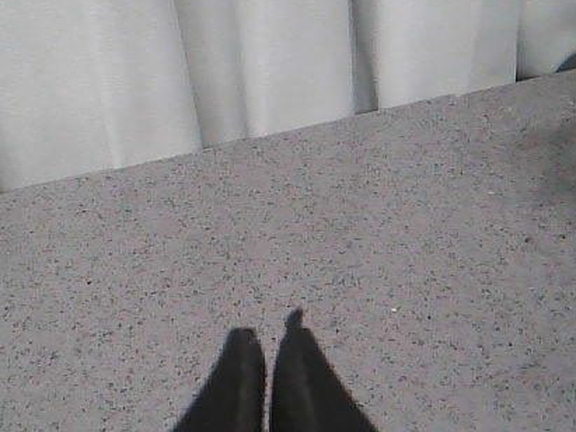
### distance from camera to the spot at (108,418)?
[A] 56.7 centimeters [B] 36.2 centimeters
[B] 36.2 centimeters

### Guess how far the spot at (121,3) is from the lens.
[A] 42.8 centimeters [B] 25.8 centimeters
[A] 42.8 centimeters

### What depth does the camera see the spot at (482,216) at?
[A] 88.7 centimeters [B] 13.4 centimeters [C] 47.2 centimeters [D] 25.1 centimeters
[C] 47.2 centimeters

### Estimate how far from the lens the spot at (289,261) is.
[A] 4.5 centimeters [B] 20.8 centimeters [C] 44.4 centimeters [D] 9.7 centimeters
[C] 44.4 centimeters

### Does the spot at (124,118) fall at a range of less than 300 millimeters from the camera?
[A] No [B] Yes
[A] No

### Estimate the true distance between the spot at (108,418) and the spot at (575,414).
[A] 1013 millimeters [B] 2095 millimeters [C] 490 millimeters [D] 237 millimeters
[D] 237 millimeters

